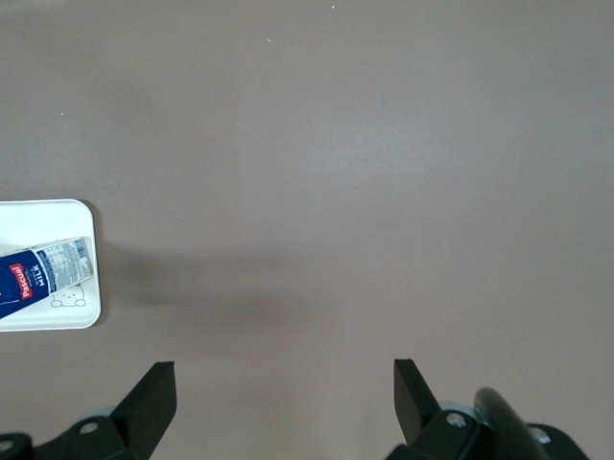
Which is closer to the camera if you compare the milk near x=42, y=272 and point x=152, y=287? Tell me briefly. the milk near x=42, y=272
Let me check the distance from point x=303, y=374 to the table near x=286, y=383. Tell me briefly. 3.5 centimetres or so.
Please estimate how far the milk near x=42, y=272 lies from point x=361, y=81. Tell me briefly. About 54.9 centimetres apart.
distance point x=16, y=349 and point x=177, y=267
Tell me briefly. Roughly 32.0 centimetres in a straight line.
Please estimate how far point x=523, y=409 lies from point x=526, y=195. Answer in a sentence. My estimate is 38.2 centimetres.
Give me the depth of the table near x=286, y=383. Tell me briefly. Around 65.0 centimetres.
